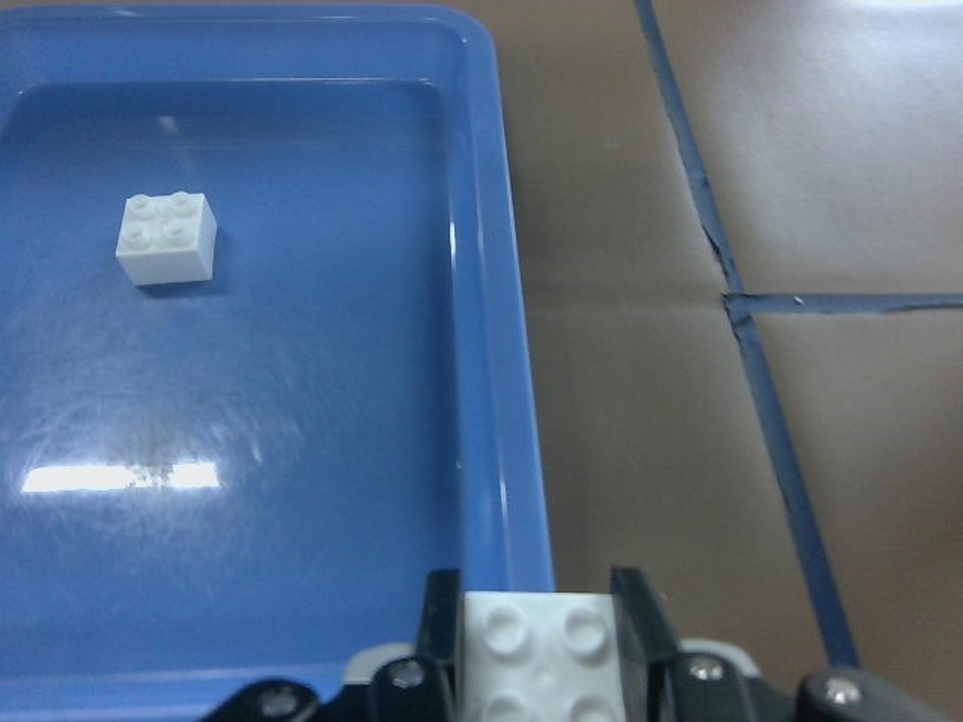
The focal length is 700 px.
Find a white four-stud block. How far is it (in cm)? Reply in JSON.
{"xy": [166, 244], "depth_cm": 28.0}
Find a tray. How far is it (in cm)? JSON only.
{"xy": [246, 455], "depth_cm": 25.1}
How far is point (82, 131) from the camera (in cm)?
34.4
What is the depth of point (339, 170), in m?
0.335
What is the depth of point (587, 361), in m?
0.280
